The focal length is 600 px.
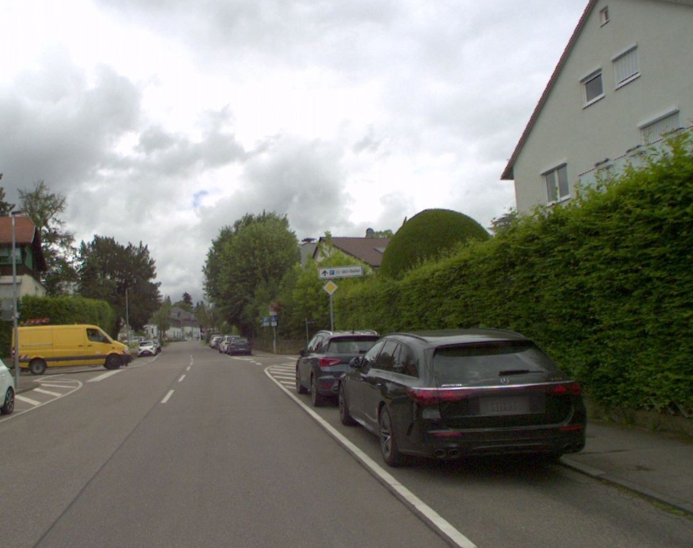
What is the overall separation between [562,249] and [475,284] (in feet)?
11.0

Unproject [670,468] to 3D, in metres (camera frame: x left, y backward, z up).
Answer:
(-3.07, -6.71, -1.93)

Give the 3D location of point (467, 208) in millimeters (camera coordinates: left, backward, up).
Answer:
(-3286, -19458, 1852)

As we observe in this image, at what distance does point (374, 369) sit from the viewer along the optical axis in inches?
320

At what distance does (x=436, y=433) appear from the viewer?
20.1 feet

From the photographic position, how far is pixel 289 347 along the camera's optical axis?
46.3m

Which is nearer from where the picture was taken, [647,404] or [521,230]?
[647,404]

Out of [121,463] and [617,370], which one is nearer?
[121,463]

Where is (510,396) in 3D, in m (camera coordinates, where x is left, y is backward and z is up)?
(-1.50, -6.34, -1.20)

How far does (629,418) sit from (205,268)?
2560 inches

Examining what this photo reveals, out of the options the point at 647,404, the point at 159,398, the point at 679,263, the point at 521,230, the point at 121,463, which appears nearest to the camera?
the point at 121,463

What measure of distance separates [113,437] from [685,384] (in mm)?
7335

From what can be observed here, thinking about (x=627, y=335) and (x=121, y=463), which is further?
(x=627, y=335)

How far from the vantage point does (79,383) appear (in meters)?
18.9

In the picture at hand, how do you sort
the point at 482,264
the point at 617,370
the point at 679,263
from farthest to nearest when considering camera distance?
the point at 482,264, the point at 617,370, the point at 679,263

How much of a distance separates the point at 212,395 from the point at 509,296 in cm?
696

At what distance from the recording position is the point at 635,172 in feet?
29.4

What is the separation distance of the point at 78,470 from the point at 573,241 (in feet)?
24.6

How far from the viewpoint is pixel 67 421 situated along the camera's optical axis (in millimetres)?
10051

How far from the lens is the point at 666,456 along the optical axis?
23.8 feet

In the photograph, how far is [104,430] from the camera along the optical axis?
896cm

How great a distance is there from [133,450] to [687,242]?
6933 mm

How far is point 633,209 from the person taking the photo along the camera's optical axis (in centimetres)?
771
